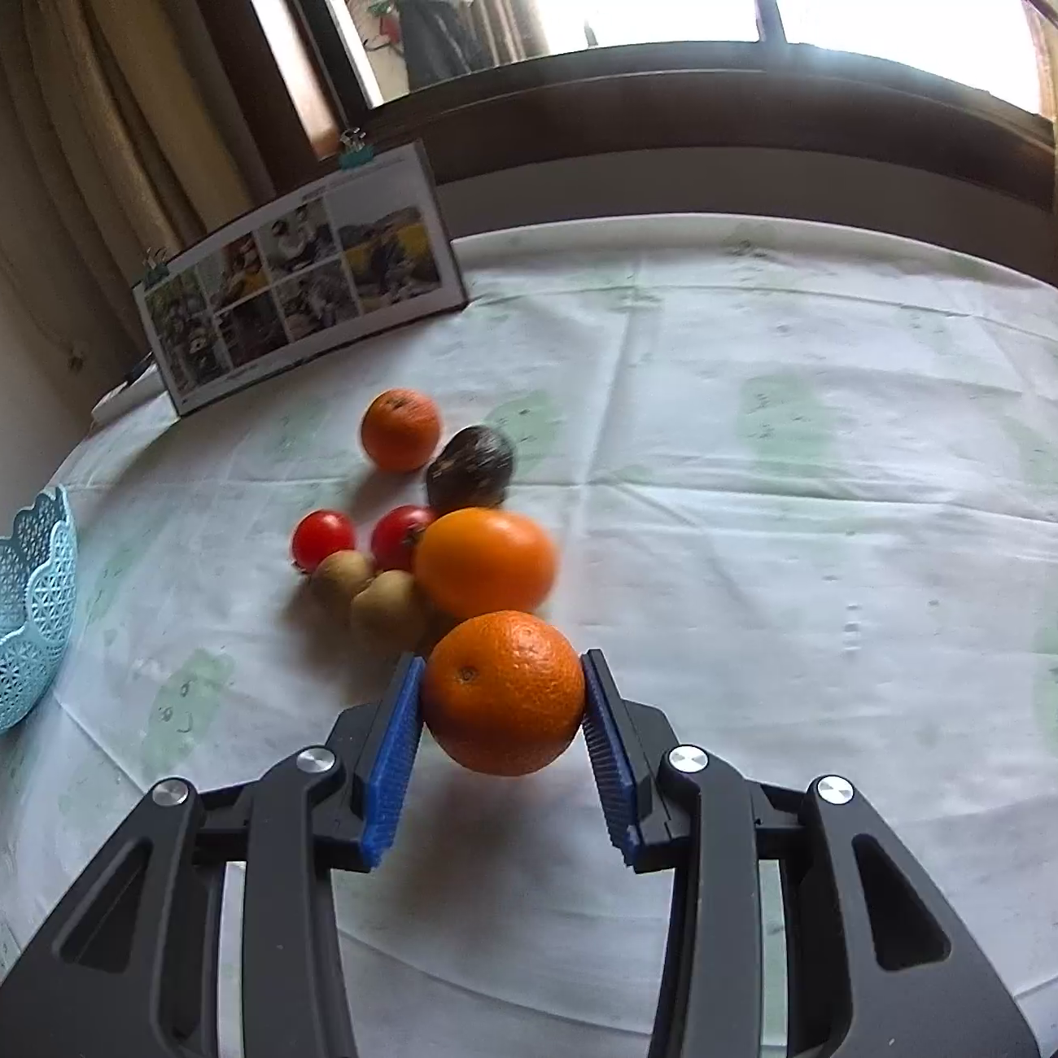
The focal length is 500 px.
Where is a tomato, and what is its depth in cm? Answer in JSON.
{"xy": [323, 534], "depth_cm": 18.7}
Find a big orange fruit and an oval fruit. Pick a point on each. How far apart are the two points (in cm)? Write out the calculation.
Big orange fruit: pixel (504, 677), depth: about 10.1 cm
Oval fruit: pixel (472, 472), depth: about 17.9 cm
Offset in the image plane: about 5.3 cm
Depth offset = 17.9 - 10.1 = 7.8 cm
Distance = sqrt(offset in the image plane^2 + depth offset^2) = sqrt(5.3^2 + 7.8^2) = 9.4 cm
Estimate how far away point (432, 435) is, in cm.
22.1
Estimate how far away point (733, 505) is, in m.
0.17
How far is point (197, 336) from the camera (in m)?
0.36
